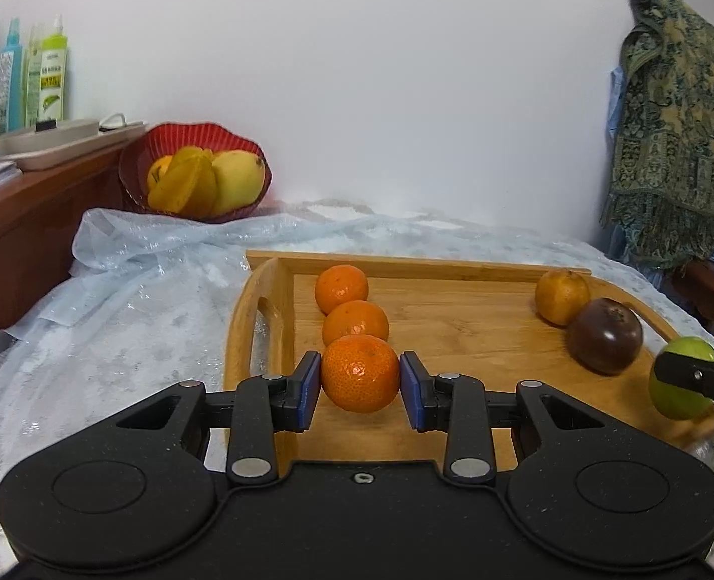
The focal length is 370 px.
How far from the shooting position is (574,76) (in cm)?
56.5

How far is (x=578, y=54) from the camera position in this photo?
540 mm

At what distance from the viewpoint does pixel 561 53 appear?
0.54 m

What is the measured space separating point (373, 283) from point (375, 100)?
0.40 m

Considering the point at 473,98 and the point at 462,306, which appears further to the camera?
the point at 473,98

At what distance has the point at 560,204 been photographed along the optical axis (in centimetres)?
70.2

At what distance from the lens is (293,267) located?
1.064 ft

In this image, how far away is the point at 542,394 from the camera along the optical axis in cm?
9.0

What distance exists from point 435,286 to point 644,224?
53.1 centimetres

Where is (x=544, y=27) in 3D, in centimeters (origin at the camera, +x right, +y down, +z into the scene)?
(35.7, -49.4, 51.3)

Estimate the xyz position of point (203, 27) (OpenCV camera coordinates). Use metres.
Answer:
(-0.263, -0.436, 0.476)

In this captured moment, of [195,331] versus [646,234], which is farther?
[646,234]

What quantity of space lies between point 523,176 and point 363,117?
33.6cm

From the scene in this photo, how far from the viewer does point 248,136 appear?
585mm

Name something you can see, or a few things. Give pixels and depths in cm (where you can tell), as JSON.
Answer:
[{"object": "wooden cabinet", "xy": [23, 209]}, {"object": "wooden tray", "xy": [465, 344], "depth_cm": 26.9}, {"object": "mandarin", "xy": [359, 373], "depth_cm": 14.0}, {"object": "patterned cloth", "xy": [685, 119]}, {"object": "pale plastic-covered table", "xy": [139, 314], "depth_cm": 26.2}]

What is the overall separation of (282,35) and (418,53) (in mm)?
233

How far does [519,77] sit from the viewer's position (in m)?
0.57

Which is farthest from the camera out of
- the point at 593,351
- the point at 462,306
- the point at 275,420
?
the point at 462,306
